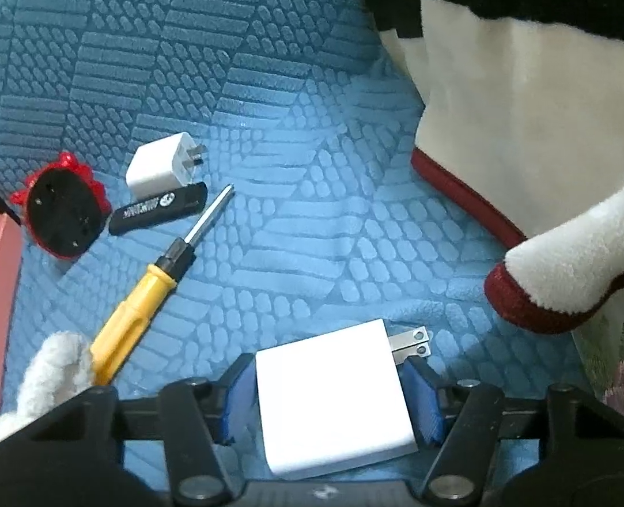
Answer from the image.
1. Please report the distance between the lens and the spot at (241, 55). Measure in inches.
11.4 in
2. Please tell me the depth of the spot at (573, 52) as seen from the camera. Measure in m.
0.096 m
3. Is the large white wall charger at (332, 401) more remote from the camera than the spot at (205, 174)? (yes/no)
No
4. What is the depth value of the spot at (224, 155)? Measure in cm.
30.0 cm
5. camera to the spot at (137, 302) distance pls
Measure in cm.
22.6 cm
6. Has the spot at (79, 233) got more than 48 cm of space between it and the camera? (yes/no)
No
